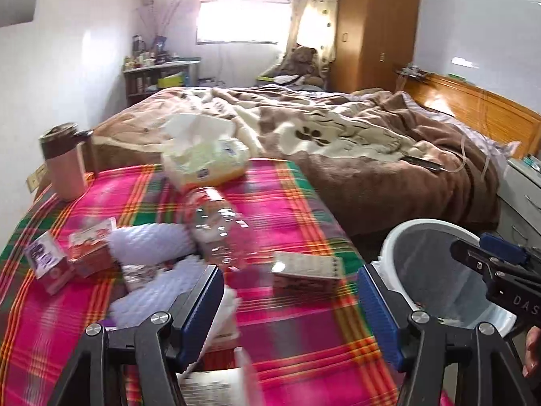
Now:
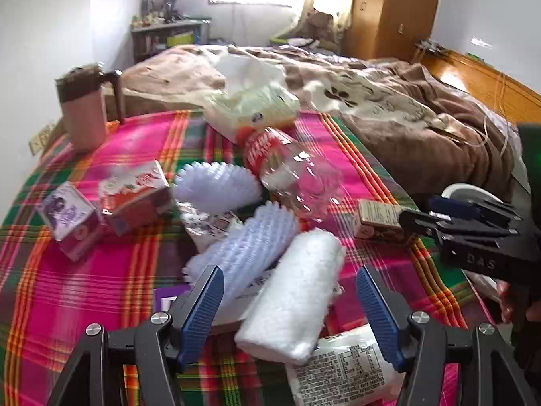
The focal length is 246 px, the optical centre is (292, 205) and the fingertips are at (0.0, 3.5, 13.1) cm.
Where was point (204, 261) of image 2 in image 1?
[122, 303]
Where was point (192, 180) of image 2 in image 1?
[113, 242]
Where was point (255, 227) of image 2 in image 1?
[169, 278]
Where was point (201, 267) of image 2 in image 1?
[120, 308]
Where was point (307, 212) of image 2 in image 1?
[226, 264]
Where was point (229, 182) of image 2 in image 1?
[152, 240]
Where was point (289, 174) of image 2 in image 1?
[210, 231]
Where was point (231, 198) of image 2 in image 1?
[154, 254]
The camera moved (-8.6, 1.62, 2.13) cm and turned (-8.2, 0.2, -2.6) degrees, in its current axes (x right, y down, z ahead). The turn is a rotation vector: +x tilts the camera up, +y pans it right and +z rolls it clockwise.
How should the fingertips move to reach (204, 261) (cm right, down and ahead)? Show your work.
In image 1: (122, 303)
Lens distortion: too large to triangulate
Depth by eye ≈ 14.0 cm
Right of the camera ≈ -5.3 cm
Down from the camera ≈ 3.4 cm
Offset = (right, down, depth) - fingertips = (-5.3, 3.4, 14.0) - (0.0, 3.5, 13.1) = (-5.3, -0.1, 0.9) cm
Would the fingertips close on that exact spot? no
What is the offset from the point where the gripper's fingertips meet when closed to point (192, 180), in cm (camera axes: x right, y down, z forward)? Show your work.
In image 1: (113, 242)
Lens distortion: too large to triangulate
Depth by eye ≈ 15.8 cm
Right of the camera ≈ -6.8 cm
Down from the camera ≈ -1.7 cm
Offset = (right, down, depth) - fingertips = (-6.8, -1.7, 15.8) - (0.0, 3.5, 13.1) = (-6.8, -5.2, 2.7) cm
Would the fingertips close on that exact spot? no
